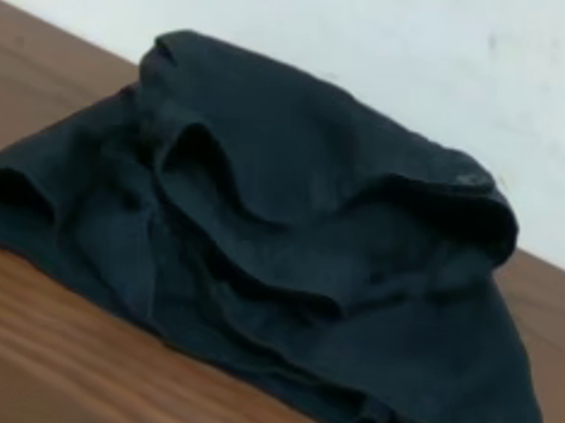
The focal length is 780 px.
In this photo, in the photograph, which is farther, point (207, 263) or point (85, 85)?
point (85, 85)

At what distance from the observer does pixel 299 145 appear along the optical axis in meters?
0.456

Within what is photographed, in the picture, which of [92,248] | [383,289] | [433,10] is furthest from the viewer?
[433,10]

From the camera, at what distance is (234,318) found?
14.79 inches

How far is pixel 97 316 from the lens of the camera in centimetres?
37.3

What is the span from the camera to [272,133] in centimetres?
45.7

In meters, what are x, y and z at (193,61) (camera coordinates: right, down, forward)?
(-0.052, -0.090, 0.493)

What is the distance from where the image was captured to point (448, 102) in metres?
0.588

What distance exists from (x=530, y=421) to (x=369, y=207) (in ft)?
0.503

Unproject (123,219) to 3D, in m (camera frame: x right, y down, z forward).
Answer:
(-0.075, 0.005, 0.391)

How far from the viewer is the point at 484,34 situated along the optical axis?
0.564 m

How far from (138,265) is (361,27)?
0.292m

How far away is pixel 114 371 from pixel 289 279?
95 mm

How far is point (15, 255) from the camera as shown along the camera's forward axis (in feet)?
1.287

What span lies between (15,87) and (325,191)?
23.5cm

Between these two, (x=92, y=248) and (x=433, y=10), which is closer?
(x=92, y=248)

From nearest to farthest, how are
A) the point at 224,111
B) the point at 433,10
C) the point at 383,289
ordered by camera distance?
the point at 383,289 < the point at 224,111 < the point at 433,10

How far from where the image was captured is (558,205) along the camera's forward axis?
1.938 ft

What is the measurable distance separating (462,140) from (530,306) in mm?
140

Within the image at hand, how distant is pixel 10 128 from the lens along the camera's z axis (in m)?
0.496

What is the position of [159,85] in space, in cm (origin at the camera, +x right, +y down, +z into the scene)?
(-6.8, -7.0, 46.4)

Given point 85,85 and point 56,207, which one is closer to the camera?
point 56,207

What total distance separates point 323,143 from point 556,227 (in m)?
0.239
